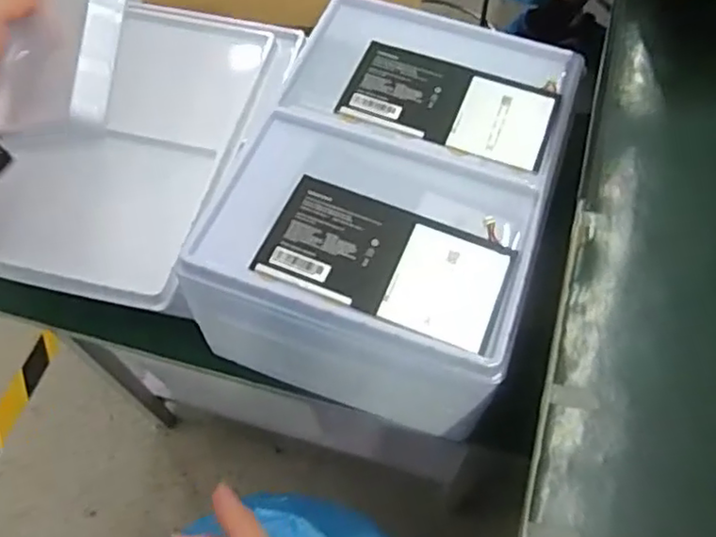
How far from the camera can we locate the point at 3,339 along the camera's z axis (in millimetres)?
1132

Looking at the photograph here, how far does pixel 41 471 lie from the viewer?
1.051m

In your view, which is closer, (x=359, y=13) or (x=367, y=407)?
(x=367, y=407)

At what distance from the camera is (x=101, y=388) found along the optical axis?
3.638 ft

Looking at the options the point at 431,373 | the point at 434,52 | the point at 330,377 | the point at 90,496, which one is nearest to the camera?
the point at 431,373

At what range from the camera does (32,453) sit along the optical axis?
1067mm

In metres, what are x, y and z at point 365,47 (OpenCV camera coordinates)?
(0.006, -0.199, 0.582)

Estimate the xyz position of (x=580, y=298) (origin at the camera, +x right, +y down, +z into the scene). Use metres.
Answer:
(0.122, 0.016, 0.354)

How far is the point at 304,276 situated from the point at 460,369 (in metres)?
0.126

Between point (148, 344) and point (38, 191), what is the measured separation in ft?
0.568

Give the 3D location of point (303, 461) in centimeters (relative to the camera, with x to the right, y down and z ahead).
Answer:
(-8.7, 30.9, 103.5)

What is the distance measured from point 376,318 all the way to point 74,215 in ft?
1.094

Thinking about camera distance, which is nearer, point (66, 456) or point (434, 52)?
point (434, 52)

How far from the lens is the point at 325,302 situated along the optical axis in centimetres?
44.6

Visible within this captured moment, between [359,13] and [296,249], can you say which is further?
[359,13]

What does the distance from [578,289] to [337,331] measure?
0.548 ft

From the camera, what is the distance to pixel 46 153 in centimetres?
59.6

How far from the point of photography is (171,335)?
0.610 meters

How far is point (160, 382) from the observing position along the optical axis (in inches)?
38.36

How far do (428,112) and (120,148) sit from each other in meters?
0.290

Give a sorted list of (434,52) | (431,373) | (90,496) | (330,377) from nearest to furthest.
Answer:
1. (431,373)
2. (330,377)
3. (434,52)
4. (90,496)

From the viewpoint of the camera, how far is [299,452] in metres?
1.043

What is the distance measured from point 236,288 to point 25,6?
9.69 inches
